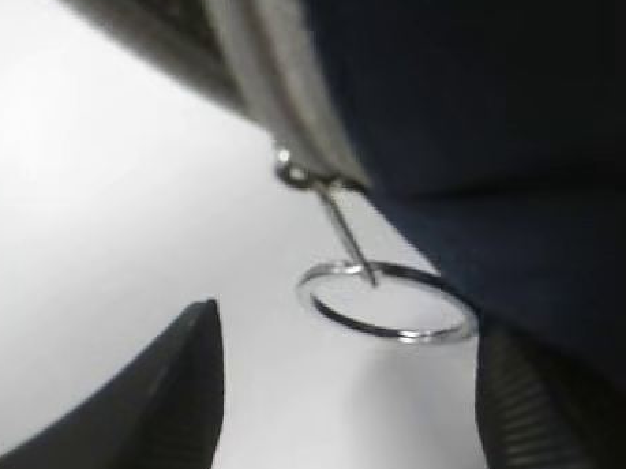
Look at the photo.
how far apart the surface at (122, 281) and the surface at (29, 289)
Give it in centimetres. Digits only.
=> 3.8
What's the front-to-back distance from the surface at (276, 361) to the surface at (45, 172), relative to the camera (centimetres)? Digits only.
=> 7.0
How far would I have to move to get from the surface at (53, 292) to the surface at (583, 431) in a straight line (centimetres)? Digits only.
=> 19.7
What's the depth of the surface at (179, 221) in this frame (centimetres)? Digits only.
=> 22.6
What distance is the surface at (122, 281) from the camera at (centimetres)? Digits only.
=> 22.5
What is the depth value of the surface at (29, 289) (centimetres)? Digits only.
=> 23.9
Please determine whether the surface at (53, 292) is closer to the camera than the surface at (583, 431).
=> No.
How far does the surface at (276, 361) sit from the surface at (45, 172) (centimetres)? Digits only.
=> 12.9
